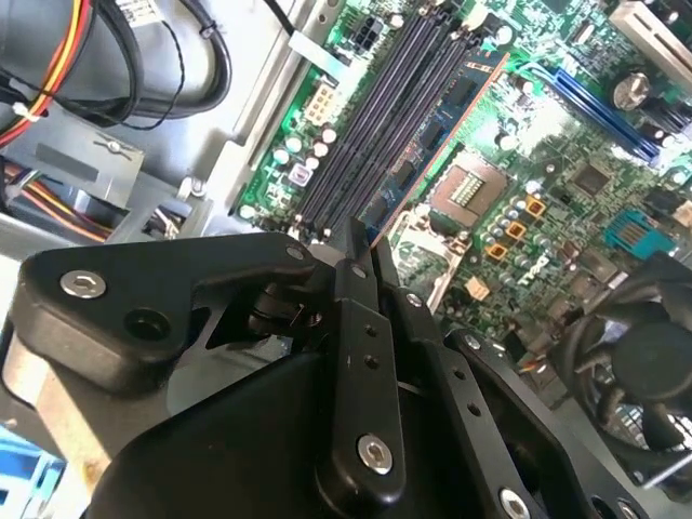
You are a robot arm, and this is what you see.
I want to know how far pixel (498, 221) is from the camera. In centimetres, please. approx. 27.5 centimetres
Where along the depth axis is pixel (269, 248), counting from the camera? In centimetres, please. approx. 10.6 centimetres
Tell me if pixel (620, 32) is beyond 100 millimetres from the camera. yes
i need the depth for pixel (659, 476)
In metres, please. approx. 0.195 metres
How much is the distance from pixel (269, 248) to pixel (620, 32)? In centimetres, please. approx. 23.7 centimetres
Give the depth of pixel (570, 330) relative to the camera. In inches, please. approx. 10.6 inches
